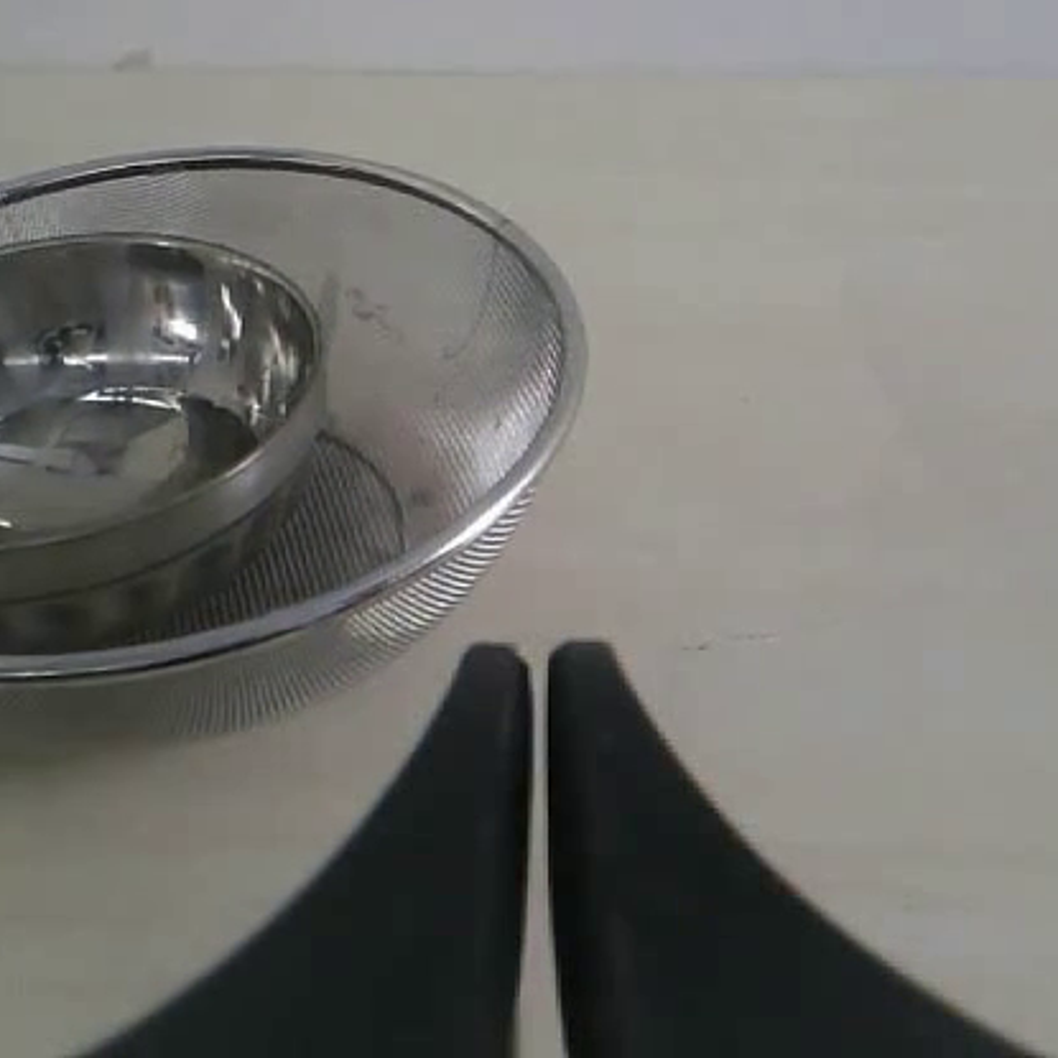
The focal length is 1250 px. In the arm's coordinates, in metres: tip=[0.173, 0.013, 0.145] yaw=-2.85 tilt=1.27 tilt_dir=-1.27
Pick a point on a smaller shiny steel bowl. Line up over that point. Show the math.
Smaller shiny steel bowl: at (47, 409)
Where the gripper would land: below the image
Offset right in the image ~ -0.131 m
Offset up in the image ~ 0.182 m
Image right, in the arm's axes = (cos(yaw), sin(yaw)) = (cos(-2.85), sin(-2.85)) = (-0.958, -0.287)
Image up, in the arm's axes = (-sin(yaw), cos(yaw)) = (0.287, -0.958)
Move = offset right * image right + offset up * image up = -0.131 * (-0.958, -0.287) + 0.182 * (0.287, -0.958) = (0.178, -0.137) m
Goal = tip + move = (0.173, 0.013) + (0.178, -0.137) = (0.351, -0.124) m
Length of the move = sqrt(0.178**2 + (-0.137)**2) = 0.225 m
Lined up already (within 0.02 m)? 0.225 >= 0.02, so no
